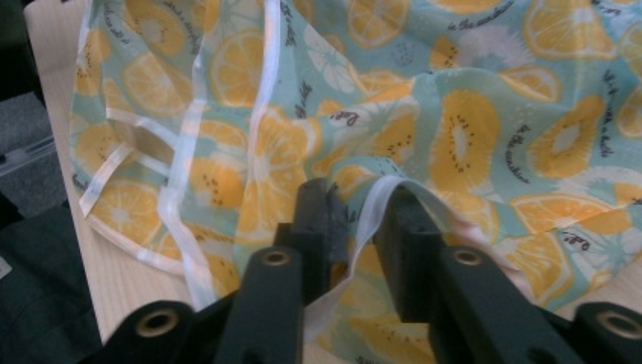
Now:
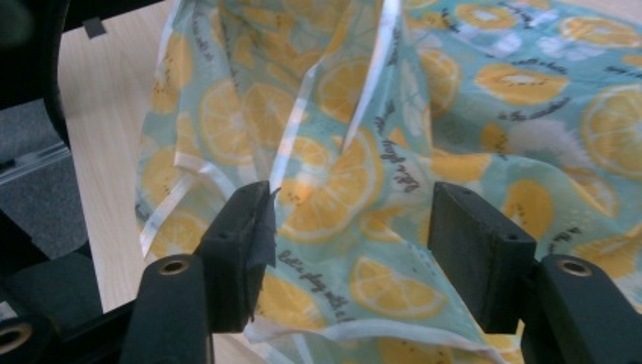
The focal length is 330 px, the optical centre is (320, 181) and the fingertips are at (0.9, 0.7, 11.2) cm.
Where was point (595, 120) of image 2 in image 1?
[536, 20]
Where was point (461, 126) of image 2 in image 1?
[412, 46]
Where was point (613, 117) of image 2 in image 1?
[552, 13]
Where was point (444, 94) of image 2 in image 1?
[397, 15]
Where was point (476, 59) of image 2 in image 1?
out of view
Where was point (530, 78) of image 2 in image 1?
out of view
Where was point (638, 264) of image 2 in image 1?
[590, 160]
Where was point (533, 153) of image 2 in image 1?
[481, 60]
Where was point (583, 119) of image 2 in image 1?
[525, 20]
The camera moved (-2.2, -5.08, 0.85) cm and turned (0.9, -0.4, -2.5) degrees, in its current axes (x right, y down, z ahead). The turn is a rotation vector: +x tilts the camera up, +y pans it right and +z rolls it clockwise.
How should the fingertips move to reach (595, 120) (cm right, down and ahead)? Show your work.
Match in image 1: (536, 20)
Lens distortion: small
With the camera's turn undone = (536, 20) rotated by (-0.9, 0.4, 2.5) degrees = (544, 35)
Parallax in y = 35 − 120 = -85 px
Pixels from centre = 35 − 181 = -146 px
Depth = (focal length × move down − pixels from centre × move ahead) ÷ parallax = (330 × (-5.08) − (-146) × 0.85) ÷ (-85) = (-1676.4 − (-124.1)) ÷ (-85) = -1552.3 ÷ (-85) = 18.3 cm
Right of the camera ≈ 15.4 cm
Down from the camera ≈ -3.4 cm
Offset = (right, down, depth) − fingertips = (15.4, -3.4, 18.3) − (0.9, 0.7, 11.2) = (14.5, -4.1, 7.1) cm
Would closing now pinch that exact spot? no
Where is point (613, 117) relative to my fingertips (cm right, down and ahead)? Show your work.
Match in image 1: (552, 13)
Lens distortion: small
With the camera's turn undone = (552, 13) rotated by (-0.9, 0.4, 2.5) degrees = (561, 29)
Parallax in y = 29 − 117 = -88 px
Pixels from centre = 29 − 181 = -152 px
Depth = (focal length × move down − pixels from centre × move ahead) ÷ parallax = (330 × (-5.08) − (-152) × 0.85) ÷ (-88) = (-1676.4 − (-129.2)) ÷ (-88) = -1547.2 ÷ (-88) = 17.6 cm
Right of the camera ≈ 15.8 cm
Down from the camera ≈ -3.5 cm
Offset = (right, down, depth) − fingertips = (15.8, -3.5, 17.6) − (0.9, 0.7, 11.2) = (14.9, -4.2, 6.4) cm
Would closing now pinch that exact spot? no
